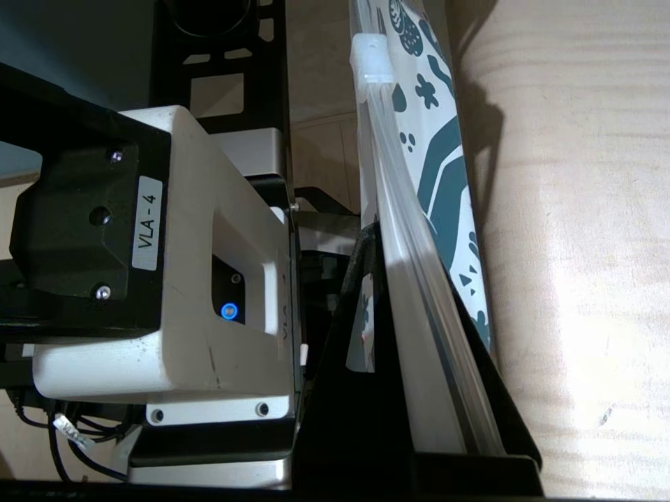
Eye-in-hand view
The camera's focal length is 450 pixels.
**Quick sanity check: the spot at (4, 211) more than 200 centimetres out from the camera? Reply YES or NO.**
NO

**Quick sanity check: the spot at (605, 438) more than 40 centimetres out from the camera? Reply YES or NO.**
NO

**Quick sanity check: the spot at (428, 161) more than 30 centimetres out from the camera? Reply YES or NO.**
NO

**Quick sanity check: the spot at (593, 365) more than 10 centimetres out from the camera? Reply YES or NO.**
YES

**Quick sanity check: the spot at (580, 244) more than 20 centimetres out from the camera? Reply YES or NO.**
YES

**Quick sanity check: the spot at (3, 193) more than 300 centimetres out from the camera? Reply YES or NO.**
NO

